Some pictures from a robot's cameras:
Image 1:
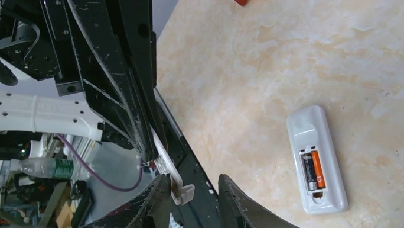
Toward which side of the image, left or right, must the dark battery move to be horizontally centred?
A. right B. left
B. left
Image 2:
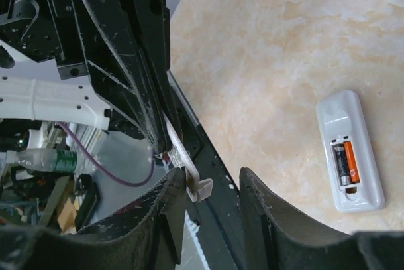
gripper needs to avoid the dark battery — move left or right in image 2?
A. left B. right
A. left
